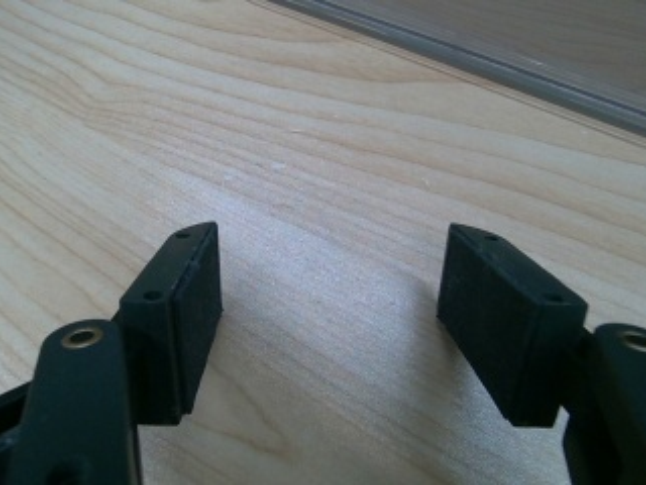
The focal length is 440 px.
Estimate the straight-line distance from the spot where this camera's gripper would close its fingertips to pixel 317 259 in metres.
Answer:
0.004

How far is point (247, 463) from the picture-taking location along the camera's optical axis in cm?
8.8

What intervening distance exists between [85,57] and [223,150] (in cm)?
6.7

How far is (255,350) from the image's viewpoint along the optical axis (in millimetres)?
100

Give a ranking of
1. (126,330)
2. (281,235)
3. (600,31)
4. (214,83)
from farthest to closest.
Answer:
(600,31) → (214,83) → (281,235) → (126,330)

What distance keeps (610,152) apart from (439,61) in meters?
0.061

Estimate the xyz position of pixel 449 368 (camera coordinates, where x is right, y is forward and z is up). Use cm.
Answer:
(2.9, 10.2, -2.9)

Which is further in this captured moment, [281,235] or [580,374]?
[281,235]

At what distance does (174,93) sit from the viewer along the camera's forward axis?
0.139 meters

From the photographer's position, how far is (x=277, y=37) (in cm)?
15.6

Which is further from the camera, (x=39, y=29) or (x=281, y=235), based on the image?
(x=39, y=29)

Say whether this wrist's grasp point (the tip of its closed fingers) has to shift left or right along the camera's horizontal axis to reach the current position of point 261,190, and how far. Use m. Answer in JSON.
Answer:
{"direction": "left", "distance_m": 0.018}

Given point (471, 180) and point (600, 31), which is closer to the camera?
point (471, 180)

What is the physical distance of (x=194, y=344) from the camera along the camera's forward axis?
7.2 cm

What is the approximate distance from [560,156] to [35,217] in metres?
0.153

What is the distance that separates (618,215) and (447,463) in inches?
3.37

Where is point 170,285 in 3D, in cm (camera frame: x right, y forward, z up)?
(-2.4, 6.6, -0.7)

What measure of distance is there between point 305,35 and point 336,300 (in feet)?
0.337

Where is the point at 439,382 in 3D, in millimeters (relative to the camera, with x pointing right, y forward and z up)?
(26, 100, -32)

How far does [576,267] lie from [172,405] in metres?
0.104

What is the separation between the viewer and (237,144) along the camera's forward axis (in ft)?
0.428

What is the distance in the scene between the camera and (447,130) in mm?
138

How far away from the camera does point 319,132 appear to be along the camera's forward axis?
13.5 centimetres

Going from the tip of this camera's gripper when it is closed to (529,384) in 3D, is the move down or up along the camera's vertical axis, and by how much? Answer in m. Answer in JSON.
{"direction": "down", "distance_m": 0.019}

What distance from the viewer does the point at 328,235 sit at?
0.383 ft

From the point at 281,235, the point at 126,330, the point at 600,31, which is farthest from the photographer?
the point at 600,31

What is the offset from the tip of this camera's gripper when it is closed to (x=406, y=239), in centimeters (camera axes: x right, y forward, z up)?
(2.1, 0.7, 0.4)
